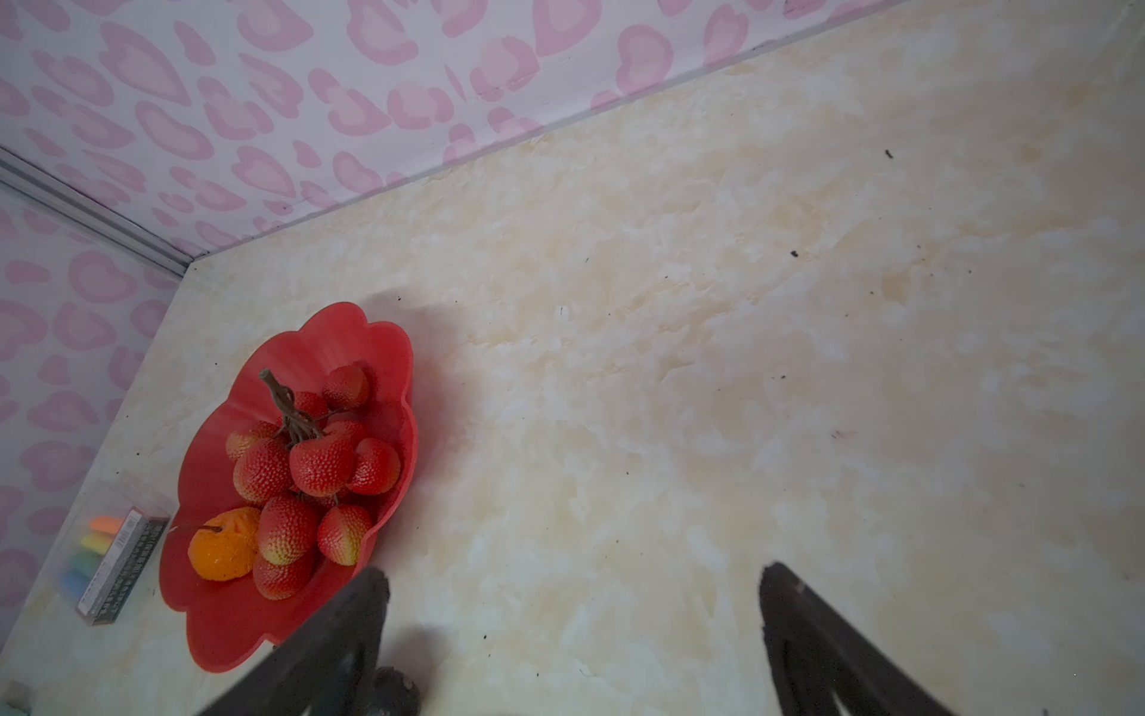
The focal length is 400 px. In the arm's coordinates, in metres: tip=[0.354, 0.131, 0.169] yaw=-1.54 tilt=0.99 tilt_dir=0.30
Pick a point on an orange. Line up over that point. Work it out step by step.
Orange: at (223, 552)
Spot straight below the gripper: (673, 581)
Error right in the image ≈ -0.321 m
Error up in the image ≈ 0.020 m
Image right, in the arm's axes = (cos(yaw), sin(yaw)) = (cos(-1.54), sin(-1.54)) = (0.031, -1.000)
Image up, in the arm's axes = (-sin(yaw), cos(yaw)) = (1.000, 0.031)
Move = error right × image right + error up × image up = -0.321 × (0.031, -1.000) + 0.020 × (1.000, 0.031) = (0.010, 0.322) m
Target = tip + move = (0.354, 0.131) + (0.010, 0.322) = (0.364, 0.453) m
Length of the move = √(0.010² + 0.322²) = 0.322 m
Lined up already (within 0.02 m)? 0.322 ≥ 0.02, so no
